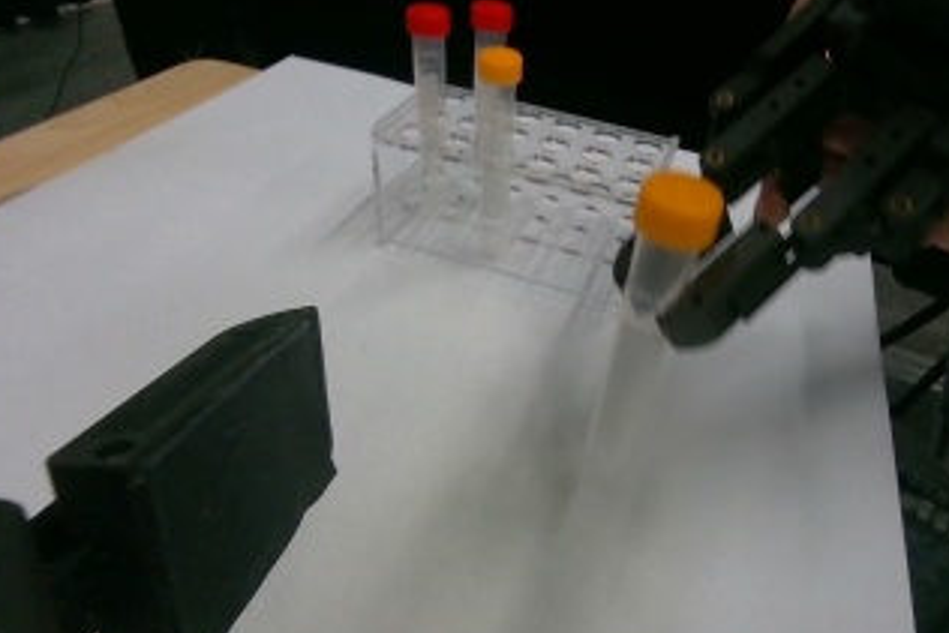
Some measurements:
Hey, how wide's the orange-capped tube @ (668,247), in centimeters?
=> 1.8cm.
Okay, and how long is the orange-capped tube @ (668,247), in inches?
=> 1.5in.
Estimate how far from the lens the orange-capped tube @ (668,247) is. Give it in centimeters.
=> 16.3cm.
